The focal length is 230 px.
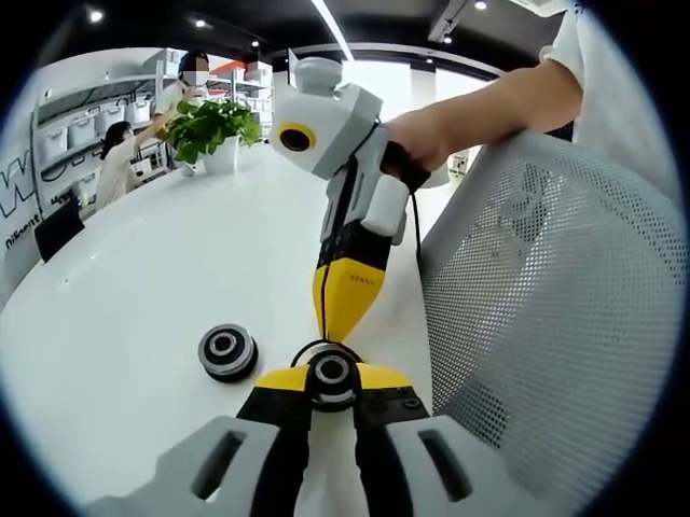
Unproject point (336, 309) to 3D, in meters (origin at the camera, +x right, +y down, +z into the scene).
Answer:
(-0.002, 0.026, 0.121)

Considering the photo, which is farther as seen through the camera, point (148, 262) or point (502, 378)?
point (148, 262)

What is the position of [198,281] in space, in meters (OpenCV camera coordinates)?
(-0.154, 0.022, 0.214)

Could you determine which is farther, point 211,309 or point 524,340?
point 211,309

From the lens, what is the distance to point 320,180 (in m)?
0.521

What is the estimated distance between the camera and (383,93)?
14.106 feet

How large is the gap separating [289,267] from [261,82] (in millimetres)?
4703

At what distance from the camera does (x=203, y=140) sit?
57.7 cm

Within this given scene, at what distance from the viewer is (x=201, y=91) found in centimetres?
99.8

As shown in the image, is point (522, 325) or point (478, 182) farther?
point (478, 182)

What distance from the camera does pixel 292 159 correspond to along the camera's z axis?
6.57 inches

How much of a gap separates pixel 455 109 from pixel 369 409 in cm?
23.5

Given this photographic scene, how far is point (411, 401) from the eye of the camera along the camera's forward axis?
72 mm

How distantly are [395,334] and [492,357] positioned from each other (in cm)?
7.9

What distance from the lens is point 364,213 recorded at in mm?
119

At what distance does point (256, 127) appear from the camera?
666mm

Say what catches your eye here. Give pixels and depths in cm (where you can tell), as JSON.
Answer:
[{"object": "thin black rubber ring", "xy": [313, 347]}, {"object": "potted plant", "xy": [210, 129], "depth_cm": 56.1}]

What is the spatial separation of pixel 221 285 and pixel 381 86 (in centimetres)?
591.7
